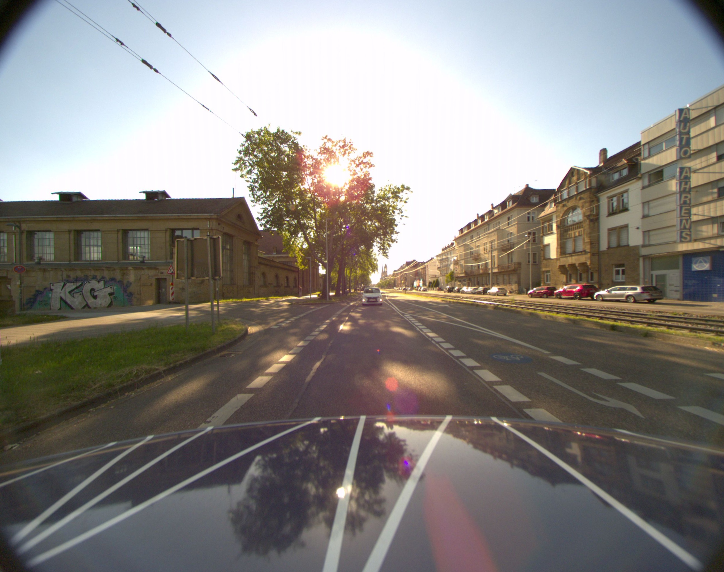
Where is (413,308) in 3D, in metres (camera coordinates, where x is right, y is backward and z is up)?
(3.43, -17.41, -1.34)

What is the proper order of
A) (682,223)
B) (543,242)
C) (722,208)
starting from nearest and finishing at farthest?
(722,208)
(682,223)
(543,242)

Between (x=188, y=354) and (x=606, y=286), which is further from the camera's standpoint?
(x=606, y=286)

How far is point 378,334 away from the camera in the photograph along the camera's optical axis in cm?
851

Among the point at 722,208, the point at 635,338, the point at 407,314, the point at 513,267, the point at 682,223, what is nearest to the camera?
the point at 635,338

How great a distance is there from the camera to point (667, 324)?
10586 mm

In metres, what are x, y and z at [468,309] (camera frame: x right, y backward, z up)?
(6.47, -15.61, -1.25)

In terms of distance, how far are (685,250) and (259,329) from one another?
33.2 m

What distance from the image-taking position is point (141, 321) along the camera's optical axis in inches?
417

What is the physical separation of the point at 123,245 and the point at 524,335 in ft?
105

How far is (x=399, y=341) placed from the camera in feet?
24.4

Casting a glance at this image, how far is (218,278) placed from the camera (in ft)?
23.5

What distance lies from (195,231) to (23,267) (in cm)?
1261

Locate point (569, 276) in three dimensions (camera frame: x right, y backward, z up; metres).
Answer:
(27.16, -33.57, 1.70)

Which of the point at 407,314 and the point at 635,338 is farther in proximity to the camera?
the point at 407,314

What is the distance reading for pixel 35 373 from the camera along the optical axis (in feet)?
14.6

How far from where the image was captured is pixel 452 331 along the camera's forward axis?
875 centimetres

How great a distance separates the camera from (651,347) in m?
5.99

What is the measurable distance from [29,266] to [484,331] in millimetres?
34514

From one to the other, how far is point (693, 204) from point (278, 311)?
1320 inches

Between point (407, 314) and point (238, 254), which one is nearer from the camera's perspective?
point (407, 314)

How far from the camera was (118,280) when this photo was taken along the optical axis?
1934 cm

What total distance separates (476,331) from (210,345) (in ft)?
26.5
